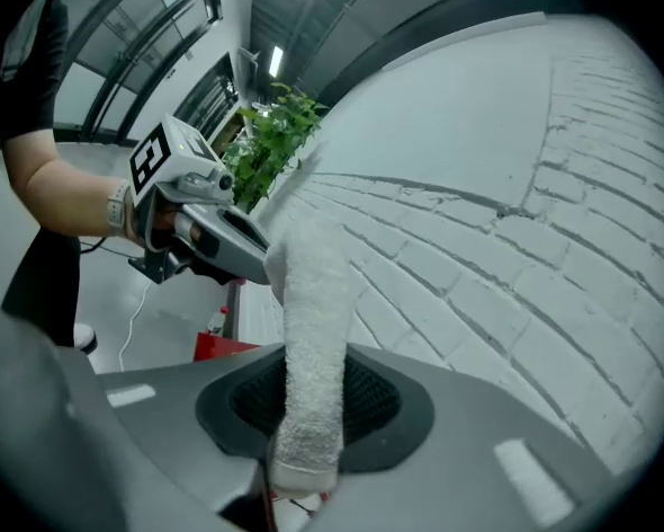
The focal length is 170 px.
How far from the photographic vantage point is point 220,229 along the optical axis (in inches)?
4.62

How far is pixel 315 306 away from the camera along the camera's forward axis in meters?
0.09

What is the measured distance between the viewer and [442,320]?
223mm

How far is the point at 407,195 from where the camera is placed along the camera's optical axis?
0.37m

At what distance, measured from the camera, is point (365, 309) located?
33.2cm

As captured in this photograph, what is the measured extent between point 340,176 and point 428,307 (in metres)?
0.65

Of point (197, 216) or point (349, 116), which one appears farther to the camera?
point (349, 116)

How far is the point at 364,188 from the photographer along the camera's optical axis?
1.710 ft

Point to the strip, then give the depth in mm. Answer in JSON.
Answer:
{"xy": [314, 315], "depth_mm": 89}

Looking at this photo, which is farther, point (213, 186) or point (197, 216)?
point (213, 186)

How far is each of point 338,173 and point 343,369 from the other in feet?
2.67

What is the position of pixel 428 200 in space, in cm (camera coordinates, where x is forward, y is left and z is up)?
(32.6, -20.8, 14.0)

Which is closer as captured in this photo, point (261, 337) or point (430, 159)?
point (430, 159)

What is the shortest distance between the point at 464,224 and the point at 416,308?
6.58 inches

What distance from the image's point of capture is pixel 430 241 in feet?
0.95

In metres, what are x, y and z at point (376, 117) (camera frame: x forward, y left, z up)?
(0.736, -0.255, 0.807)

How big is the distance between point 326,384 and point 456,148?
51.4 cm

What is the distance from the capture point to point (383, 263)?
34.9 cm
